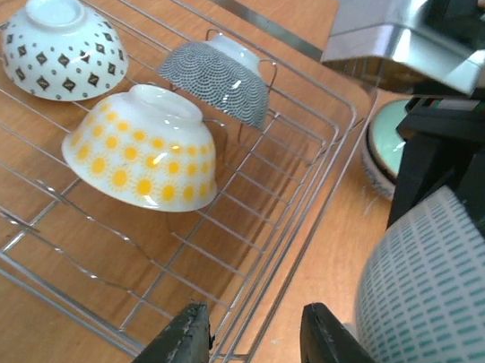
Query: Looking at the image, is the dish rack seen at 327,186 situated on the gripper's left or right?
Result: Right.
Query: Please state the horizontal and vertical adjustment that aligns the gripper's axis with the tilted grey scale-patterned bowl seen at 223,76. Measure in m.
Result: Left by 0.028 metres, up by 0.036 metres.
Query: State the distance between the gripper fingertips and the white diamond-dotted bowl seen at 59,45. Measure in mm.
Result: 328 millimetres.
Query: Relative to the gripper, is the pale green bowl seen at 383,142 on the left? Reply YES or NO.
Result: NO.
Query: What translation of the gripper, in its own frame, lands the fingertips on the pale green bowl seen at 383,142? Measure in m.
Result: Right by 0.133 metres, down by 0.036 metres, forward by 0.290 metres.
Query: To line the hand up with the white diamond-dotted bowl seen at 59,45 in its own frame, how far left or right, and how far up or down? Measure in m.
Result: Left by 0.179 metres, up by 0.059 metres.
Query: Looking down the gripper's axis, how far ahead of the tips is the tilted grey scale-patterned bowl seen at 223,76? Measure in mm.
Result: 231 millimetres.
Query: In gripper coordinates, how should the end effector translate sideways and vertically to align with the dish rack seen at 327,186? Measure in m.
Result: Right by 0.081 metres, down by 0.093 metres.
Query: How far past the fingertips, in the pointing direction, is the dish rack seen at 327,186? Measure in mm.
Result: 301 millimetres.
